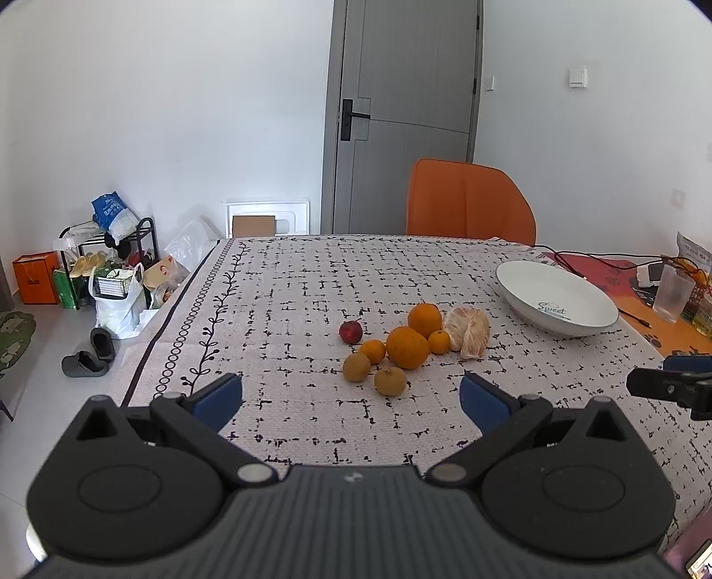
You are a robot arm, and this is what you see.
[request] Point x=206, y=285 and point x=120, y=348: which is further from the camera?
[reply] point x=120, y=348
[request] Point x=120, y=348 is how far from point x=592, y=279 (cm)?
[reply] 191
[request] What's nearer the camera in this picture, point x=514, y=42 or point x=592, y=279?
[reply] point x=592, y=279
